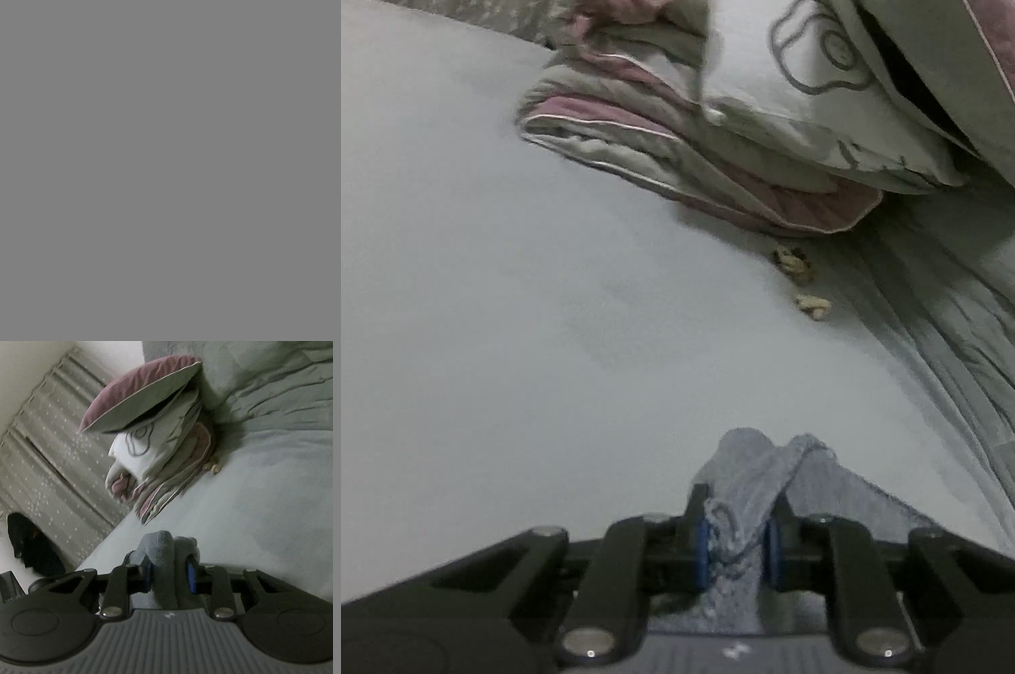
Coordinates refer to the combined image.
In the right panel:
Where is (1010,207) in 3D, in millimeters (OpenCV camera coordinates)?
(383, -161, 484)

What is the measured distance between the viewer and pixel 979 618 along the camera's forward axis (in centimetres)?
5.4

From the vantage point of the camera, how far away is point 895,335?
0.544 m

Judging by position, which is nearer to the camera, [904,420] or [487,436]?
[487,436]

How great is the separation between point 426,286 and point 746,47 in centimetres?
36.0

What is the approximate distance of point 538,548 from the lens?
0.086 metres

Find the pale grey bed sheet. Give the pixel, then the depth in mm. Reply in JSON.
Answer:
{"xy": [404, 307], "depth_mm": 236}

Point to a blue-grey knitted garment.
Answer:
(753, 474)

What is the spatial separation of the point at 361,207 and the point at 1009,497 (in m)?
0.569

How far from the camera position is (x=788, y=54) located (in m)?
0.432

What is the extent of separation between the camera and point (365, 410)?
18.1 cm

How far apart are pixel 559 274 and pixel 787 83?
288mm

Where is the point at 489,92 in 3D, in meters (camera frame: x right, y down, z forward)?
(-0.249, -0.315, 0.562)

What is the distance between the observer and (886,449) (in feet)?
1.166

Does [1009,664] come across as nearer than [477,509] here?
Yes

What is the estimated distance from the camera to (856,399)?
0.393m

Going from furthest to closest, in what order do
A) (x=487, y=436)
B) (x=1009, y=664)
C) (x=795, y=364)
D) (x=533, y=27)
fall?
(x=533, y=27), (x=795, y=364), (x=487, y=436), (x=1009, y=664)

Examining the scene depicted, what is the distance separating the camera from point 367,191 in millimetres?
288

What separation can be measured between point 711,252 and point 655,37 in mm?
267

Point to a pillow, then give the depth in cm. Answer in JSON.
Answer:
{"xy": [808, 85], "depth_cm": 44.0}
